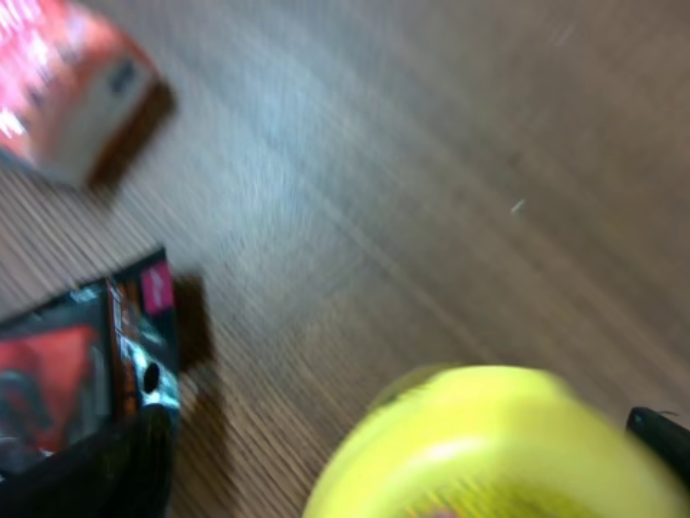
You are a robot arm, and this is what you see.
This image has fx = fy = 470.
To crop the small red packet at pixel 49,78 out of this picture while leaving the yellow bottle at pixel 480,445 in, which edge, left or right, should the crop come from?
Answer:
left
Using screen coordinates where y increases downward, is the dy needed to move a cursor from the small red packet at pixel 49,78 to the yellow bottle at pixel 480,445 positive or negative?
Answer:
positive
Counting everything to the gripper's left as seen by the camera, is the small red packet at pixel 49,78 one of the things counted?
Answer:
yes
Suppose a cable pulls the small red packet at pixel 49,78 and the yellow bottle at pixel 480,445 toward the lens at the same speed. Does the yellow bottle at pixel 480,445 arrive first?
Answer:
yes
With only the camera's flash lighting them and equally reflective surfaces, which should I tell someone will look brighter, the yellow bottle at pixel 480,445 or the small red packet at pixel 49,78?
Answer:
the yellow bottle
